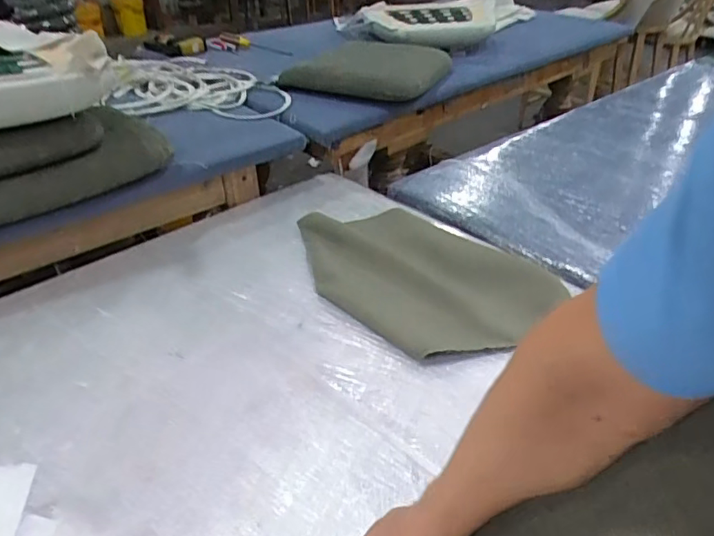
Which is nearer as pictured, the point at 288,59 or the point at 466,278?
the point at 466,278

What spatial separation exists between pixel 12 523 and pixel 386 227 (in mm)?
771

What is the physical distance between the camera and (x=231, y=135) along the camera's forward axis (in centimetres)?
143.9

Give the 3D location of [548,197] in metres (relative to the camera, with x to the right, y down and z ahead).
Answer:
(0.442, -0.162, 1.242)

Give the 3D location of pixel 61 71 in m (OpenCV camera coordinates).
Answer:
(-0.484, -0.323, 0.934)

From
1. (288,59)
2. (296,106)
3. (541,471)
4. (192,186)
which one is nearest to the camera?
(541,471)

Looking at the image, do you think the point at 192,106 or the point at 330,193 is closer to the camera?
the point at 330,193

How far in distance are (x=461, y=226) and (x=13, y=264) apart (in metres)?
0.900

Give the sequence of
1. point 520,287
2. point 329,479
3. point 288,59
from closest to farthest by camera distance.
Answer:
point 329,479 < point 520,287 < point 288,59

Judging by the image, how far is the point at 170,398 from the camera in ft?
2.693

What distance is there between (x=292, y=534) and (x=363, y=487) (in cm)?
10.1

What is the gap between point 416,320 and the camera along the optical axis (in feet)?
3.094

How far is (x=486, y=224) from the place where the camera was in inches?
46.99

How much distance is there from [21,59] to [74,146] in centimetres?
29.9

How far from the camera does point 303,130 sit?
4.385 feet

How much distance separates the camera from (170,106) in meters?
1.498

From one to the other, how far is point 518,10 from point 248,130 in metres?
1.416

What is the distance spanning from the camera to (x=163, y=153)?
3.660 feet

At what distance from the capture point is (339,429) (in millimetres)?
760

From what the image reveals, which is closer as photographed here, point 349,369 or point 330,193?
point 349,369

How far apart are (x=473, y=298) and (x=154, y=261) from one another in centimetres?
62.7

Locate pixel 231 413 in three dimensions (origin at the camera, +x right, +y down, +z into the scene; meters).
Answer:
(-0.177, 0.206, 0.790)

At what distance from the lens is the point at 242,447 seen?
739 mm
